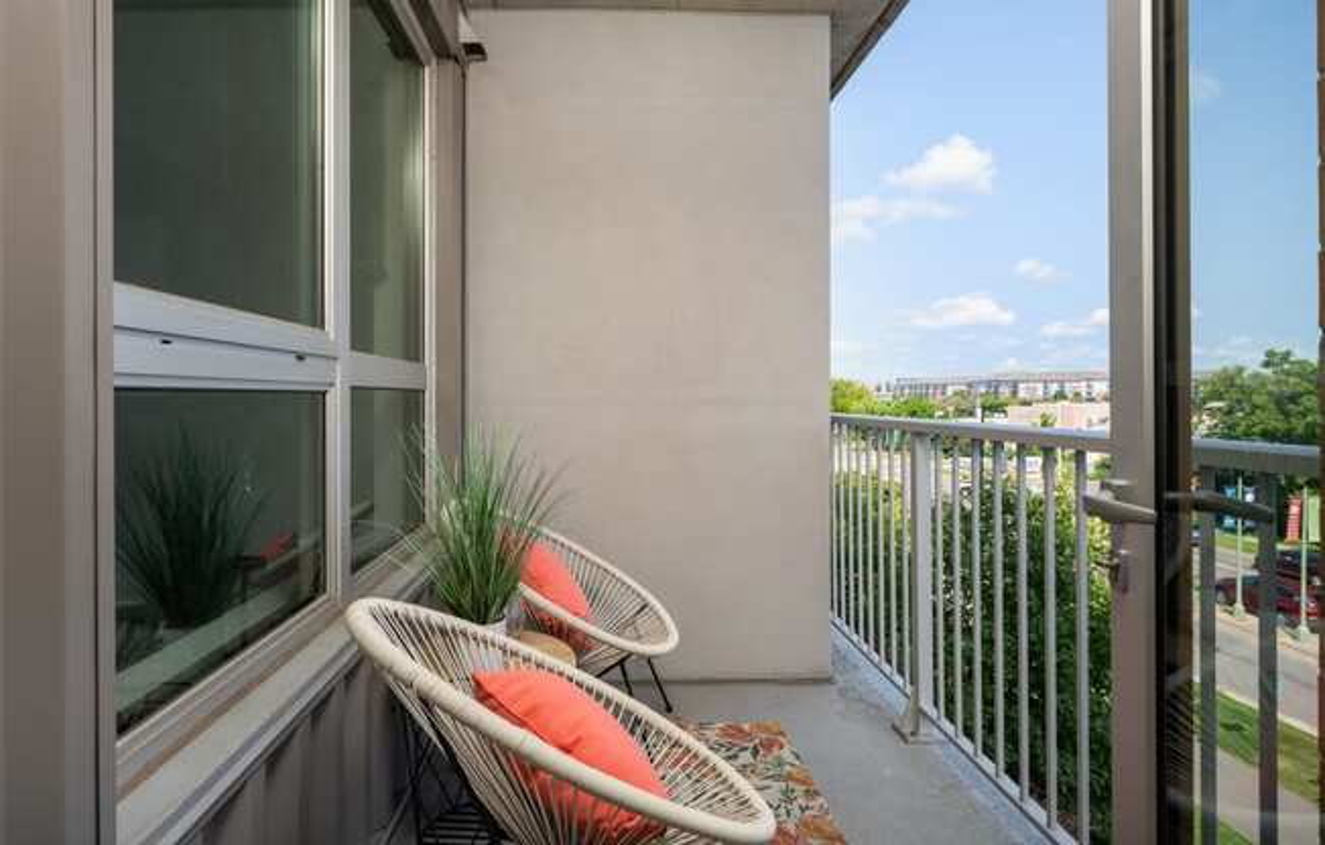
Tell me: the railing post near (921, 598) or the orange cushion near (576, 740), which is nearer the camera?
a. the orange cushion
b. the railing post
a

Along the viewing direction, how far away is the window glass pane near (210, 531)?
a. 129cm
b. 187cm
b

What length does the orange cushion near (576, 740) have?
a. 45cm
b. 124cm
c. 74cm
a

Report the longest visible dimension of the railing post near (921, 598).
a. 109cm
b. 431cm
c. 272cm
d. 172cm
a

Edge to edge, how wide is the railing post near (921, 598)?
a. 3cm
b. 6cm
b

